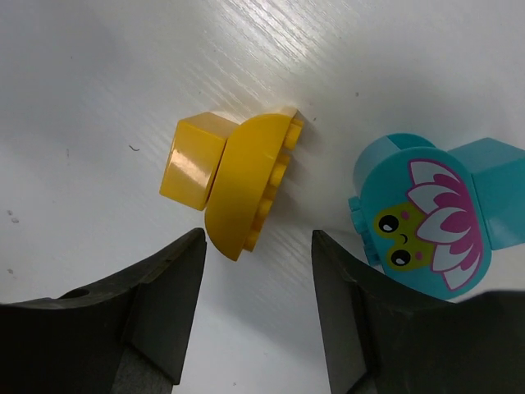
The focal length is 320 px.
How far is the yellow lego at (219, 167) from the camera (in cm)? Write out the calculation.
Physical size ≈ 4.3 cm
Endpoints: (172, 148), (276, 190)
Size in the image = √((276 − 172)² + (190 − 148)²) = 112 px
Depth = focal length × physical size ÷ size in the image = 320 × 4.3 ÷ 112 = 12.3 cm
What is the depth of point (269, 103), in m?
0.140
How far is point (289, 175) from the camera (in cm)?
15.0
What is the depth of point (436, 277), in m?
0.122
